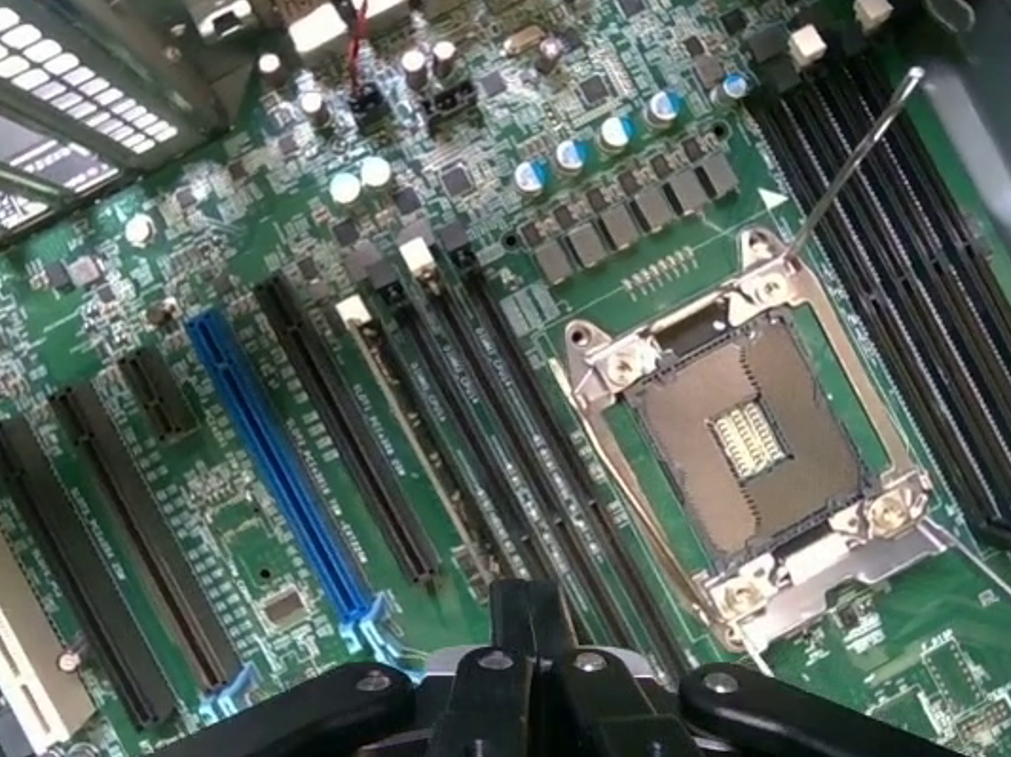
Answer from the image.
object width the empty CPU socket near (746, 444) - 4.9 centimeters
